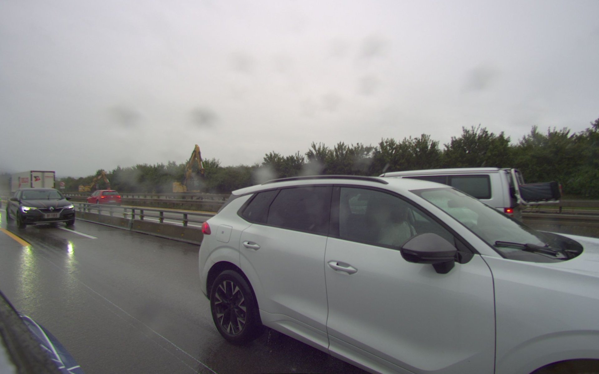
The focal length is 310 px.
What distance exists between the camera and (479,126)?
3437cm

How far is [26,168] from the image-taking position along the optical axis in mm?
39619

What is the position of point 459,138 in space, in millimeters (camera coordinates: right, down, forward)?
(18517, -5235, 35091)

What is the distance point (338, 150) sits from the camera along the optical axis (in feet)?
150

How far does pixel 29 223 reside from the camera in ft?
40.8

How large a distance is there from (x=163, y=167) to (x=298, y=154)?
41.7 metres

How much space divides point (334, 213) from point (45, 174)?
50019 mm

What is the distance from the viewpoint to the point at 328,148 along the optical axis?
48739 millimetres

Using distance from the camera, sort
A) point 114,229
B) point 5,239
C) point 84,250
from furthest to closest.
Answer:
point 114,229 > point 5,239 > point 84,250

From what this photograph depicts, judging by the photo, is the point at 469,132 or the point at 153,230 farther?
the point at 469,132

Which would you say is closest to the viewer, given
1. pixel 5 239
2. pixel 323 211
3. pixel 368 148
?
pixel 323 211

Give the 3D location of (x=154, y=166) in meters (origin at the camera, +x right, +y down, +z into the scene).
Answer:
(-35.70, -4.78, 79.04)

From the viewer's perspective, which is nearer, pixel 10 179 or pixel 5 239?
pixel 5 239

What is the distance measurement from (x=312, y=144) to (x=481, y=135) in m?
23.5

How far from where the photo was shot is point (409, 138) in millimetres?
39705

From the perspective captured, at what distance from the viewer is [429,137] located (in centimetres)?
3819

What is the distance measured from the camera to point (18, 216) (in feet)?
39.9

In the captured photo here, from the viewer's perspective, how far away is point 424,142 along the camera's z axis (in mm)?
37752

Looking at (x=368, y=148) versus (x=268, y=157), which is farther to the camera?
(x=268, y=157)

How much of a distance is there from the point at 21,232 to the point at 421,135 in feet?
123

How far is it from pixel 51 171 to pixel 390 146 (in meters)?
44.8

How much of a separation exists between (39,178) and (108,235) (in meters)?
39.2

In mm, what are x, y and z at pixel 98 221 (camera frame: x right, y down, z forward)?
(-8729, 1528, 13822)
